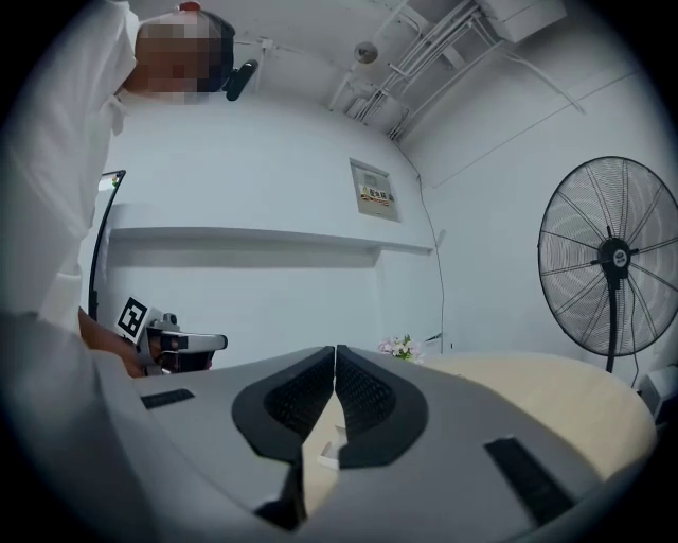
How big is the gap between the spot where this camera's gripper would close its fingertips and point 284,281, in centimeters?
86.1

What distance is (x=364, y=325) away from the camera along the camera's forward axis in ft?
3.57

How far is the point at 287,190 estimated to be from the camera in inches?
34.58

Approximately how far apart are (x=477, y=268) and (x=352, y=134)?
1.76m

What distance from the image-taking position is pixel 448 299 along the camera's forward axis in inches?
53.48

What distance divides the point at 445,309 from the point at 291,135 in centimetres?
205.2

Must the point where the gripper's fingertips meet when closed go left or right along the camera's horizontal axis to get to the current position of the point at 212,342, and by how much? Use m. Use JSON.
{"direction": "left", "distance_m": 0.190}

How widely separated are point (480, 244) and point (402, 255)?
713 mm

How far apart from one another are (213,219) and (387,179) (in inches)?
59.30

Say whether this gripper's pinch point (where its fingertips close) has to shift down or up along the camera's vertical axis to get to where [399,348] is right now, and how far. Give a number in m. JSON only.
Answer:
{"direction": "down", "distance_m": 0.265}

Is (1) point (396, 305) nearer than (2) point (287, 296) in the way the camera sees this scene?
No

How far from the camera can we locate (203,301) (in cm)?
67.5

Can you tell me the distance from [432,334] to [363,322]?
2.289 feet

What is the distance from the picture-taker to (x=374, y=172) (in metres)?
1.39

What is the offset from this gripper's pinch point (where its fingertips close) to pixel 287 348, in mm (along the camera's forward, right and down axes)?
(716, -287, 395)

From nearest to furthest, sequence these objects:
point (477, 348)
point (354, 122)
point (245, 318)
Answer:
1. point (245, 318)
2. point (477, 348)
3. point (354, 122)

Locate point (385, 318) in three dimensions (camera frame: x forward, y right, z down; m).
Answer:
(1.127, 0.335, 0.368)

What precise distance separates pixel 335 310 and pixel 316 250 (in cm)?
41.0

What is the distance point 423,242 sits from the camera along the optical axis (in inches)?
54.03

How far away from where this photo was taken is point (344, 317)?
1032mm

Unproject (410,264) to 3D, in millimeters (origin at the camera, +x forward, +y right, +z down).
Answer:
(1293, 603, -37)

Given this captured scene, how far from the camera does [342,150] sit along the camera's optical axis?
121.0cm

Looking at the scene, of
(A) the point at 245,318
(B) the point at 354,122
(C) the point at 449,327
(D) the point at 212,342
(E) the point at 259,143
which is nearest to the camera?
(D) the point at 212,342

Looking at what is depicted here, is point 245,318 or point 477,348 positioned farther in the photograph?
point 477,348

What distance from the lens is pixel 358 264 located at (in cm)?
118.6

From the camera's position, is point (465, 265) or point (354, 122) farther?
point (354, 122)

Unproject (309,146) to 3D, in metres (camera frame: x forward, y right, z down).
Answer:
(1.050, -0.231, -0.945)
